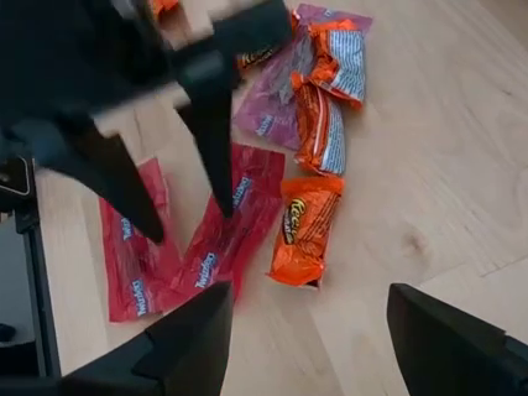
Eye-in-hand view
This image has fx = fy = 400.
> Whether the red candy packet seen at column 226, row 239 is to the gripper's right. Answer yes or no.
no
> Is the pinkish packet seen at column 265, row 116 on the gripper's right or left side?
left
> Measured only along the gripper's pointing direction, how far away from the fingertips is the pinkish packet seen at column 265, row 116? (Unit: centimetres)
20 cm
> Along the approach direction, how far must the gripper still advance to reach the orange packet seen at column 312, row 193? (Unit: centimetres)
14 cm
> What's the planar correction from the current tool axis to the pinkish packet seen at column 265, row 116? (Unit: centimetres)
left by 2 cm, up by 3 cm
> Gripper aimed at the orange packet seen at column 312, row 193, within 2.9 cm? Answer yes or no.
yes
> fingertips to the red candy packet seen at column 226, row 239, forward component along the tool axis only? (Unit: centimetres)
15 cm
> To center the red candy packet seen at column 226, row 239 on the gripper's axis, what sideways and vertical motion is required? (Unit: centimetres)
left by 4 cm, down by 5 cm
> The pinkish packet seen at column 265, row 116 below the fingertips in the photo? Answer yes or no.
no
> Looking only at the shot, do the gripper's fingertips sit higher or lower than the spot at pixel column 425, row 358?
higher
